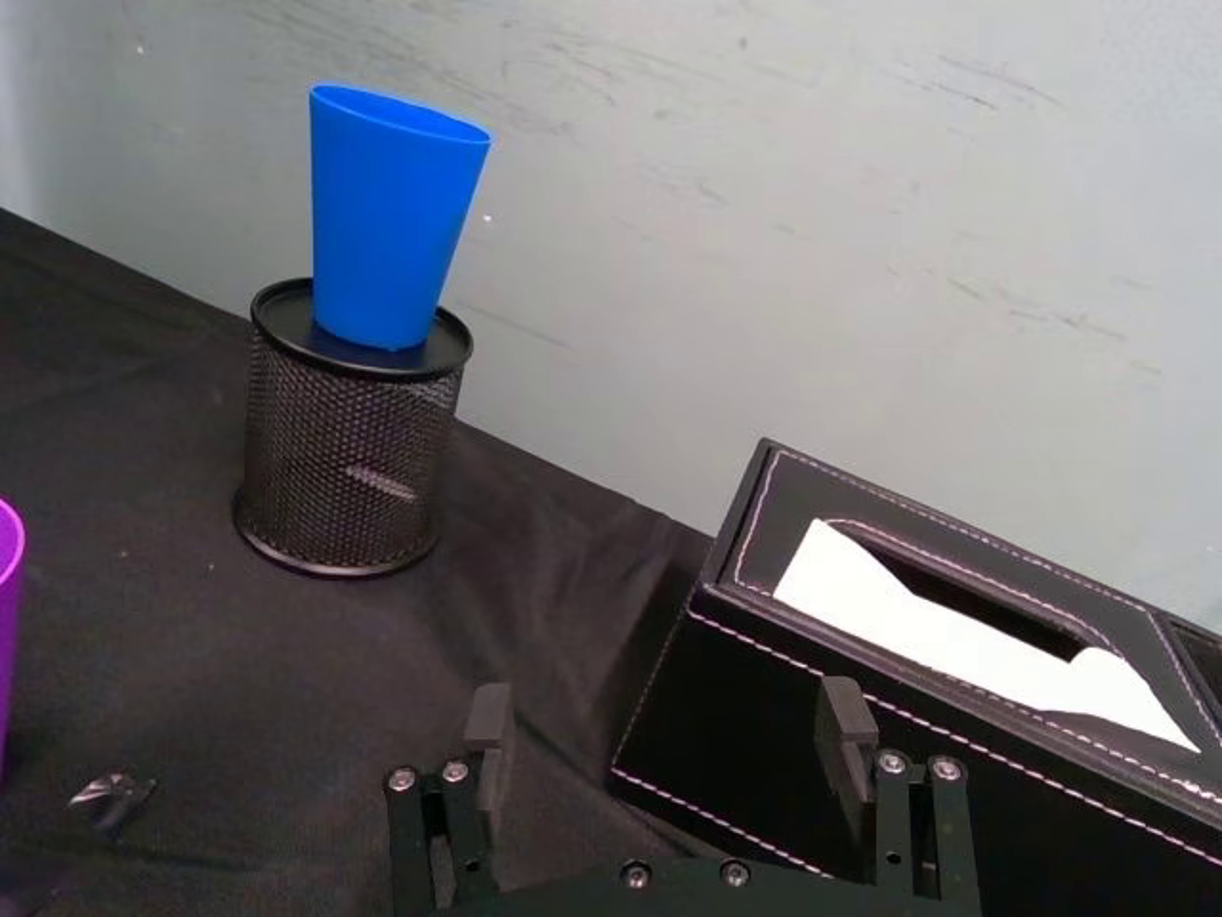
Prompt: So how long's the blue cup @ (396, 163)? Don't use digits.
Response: nine centimetres

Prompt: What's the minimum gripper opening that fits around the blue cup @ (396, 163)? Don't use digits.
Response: five centimetres

